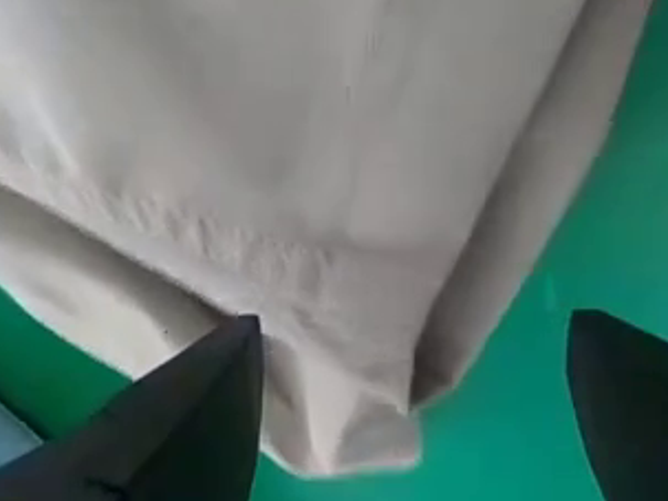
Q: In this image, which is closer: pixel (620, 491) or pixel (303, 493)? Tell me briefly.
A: Closer: pixel (620, 491)
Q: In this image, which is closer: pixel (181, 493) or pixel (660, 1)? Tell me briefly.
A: Closer: pixel (181, 493)
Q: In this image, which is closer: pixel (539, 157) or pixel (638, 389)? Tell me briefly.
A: Closer: pixel (638, 389)
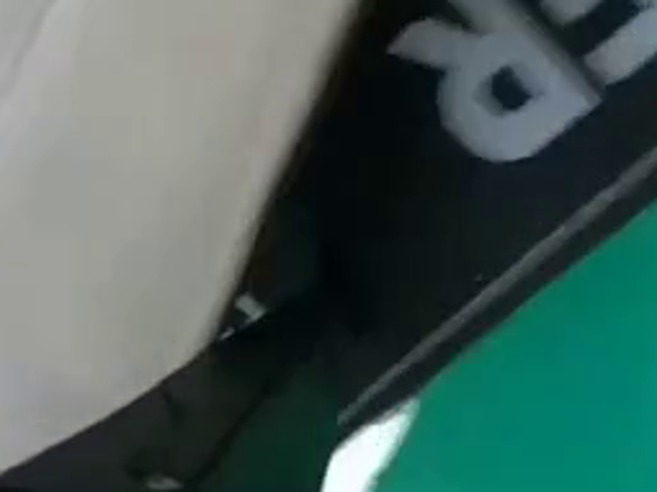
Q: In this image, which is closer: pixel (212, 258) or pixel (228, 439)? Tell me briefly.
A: Closer: pixel (228, 439)
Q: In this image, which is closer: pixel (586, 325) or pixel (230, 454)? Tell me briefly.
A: Closer: pixel (230, 454)
